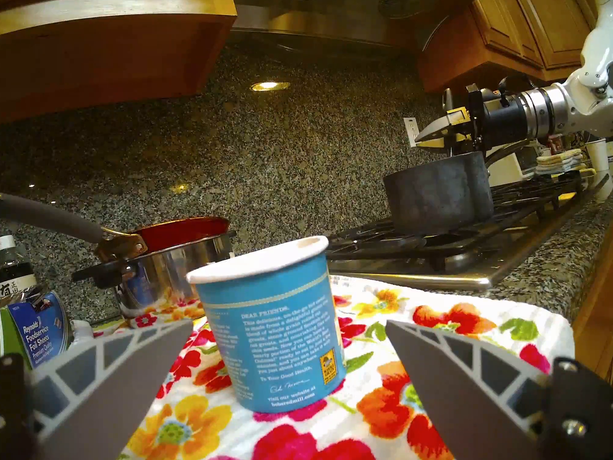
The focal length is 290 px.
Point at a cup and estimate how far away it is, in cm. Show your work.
Location: (270, 329)
Opposite edges: (218, 346), (335, 313)
Span in the image = √((335 − 218)² + (346 − 313)²) = 122 px
Real span ≈ 6.7 cm
Distance = focal length × real span / span in the image = 290 × 6.7 / 122 = 15.9 cm
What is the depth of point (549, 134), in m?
0.378
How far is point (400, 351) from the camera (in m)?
0.101
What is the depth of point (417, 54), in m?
1.061
